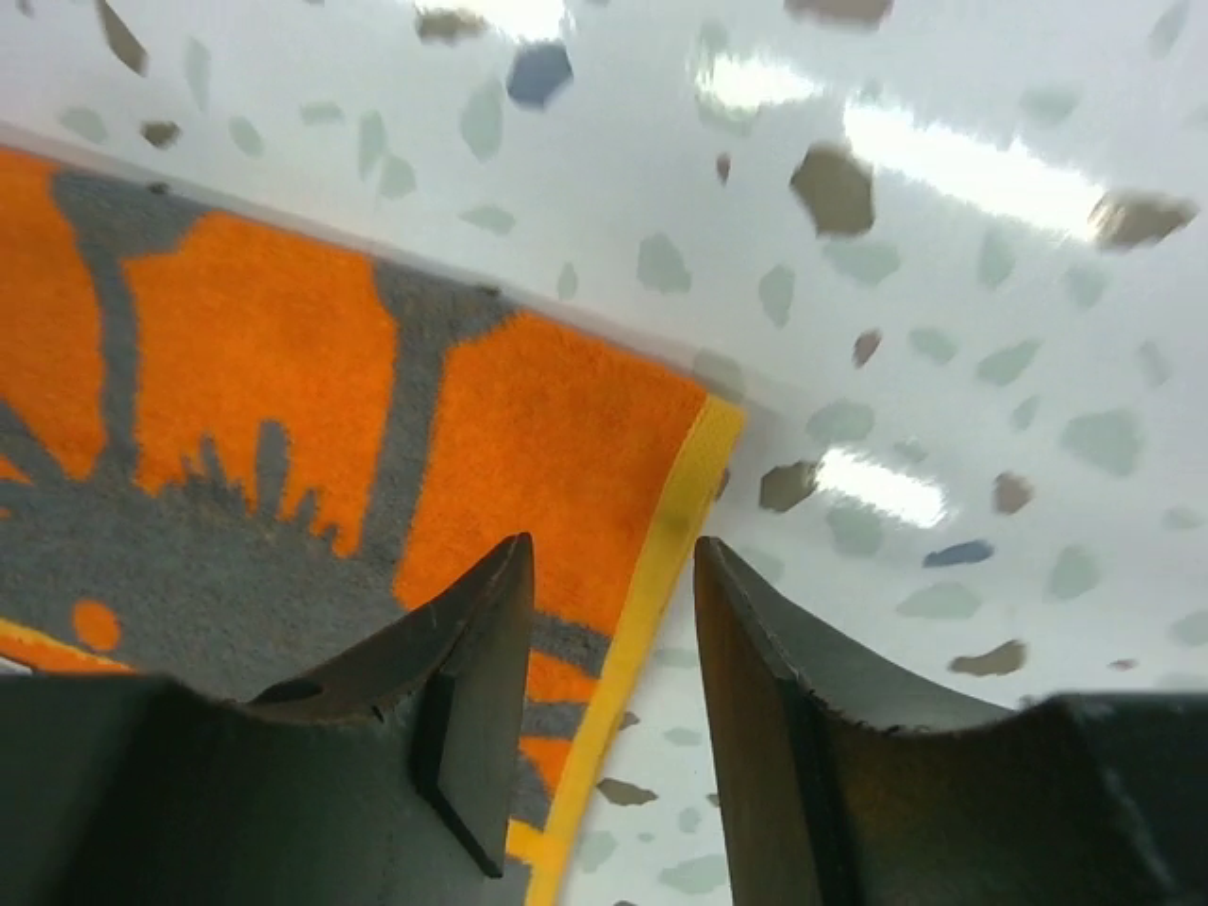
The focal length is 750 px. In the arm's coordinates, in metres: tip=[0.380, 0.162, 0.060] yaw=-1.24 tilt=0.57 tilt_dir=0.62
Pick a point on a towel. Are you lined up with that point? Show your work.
Towel: pixel (270, 433)
Going straight down, the gripper lands at: (644, 480)
Error right in the picture ≈ -0.106 m
Error up in the picture ≈ 0.007 m
Picture right, in the arm's axes = (cos(yaw), sin(yaw)) = (cos(-1.24), sin(-1.24)) = (0.325, -0.946)
Picture up, in the arm's axes = (-sin(yaw), cos(yaw)) = (0.946, 0.325)
Move = error right × picture right + error up × picture up = -0.106 × (0.325, -0.946) + 0.007 × (0.946, 0.325) = (-0.028, 0.103) m
New position = tip + move = (0.380, 0.162) + (-0.028, 0.103) = (0.352, 0.265) m
Distance to move = √((-0.028)² + 0.103²) = 0.107 m
Lined up (within 0.02 m)? 0.107 ≥ 0.02, so no
